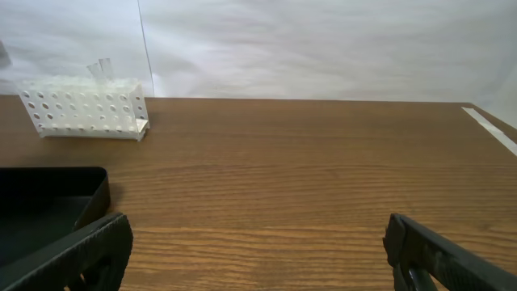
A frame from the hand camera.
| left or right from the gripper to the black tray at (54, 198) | left |
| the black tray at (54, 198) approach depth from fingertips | 188 mm |
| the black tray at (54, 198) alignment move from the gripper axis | 265 mm left, 143 mm down |
